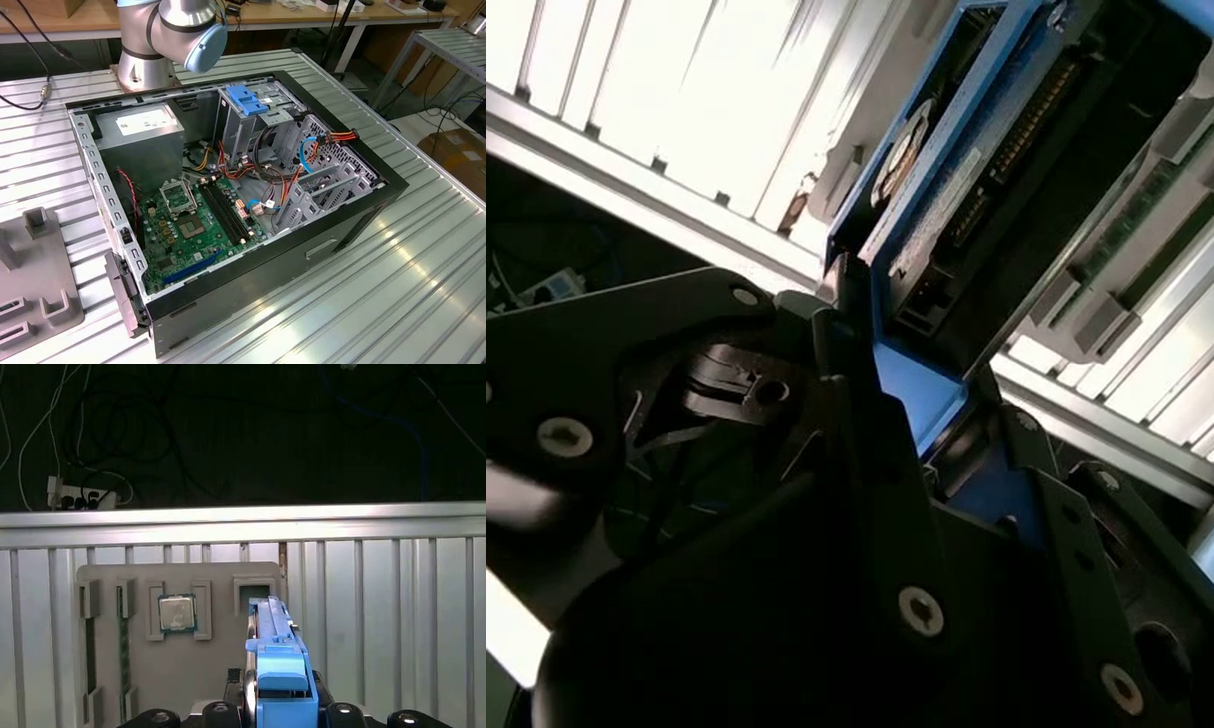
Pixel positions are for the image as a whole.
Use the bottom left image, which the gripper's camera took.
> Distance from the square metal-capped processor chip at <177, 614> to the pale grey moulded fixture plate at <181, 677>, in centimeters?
6.7cm.
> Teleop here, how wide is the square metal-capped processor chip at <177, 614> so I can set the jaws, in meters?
0.036m.
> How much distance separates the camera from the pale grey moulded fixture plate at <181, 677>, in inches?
13.9in.
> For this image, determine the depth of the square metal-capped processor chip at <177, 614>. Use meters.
0.342m.
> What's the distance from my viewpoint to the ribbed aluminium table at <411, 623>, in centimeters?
37.0cm.
